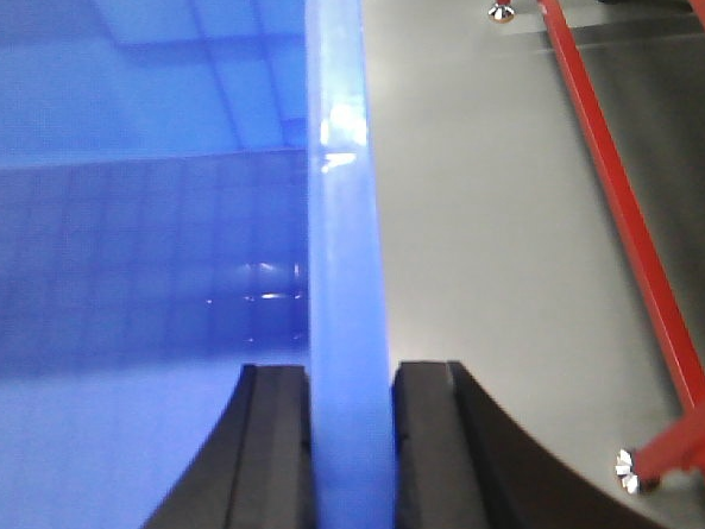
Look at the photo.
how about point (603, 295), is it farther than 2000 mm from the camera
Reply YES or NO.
NO
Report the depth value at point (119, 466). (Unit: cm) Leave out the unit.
26.5
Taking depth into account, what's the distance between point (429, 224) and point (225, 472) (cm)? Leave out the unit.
110.9
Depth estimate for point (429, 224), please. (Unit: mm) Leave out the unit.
1173
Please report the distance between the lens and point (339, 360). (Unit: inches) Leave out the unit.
4.1
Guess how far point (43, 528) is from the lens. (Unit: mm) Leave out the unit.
254
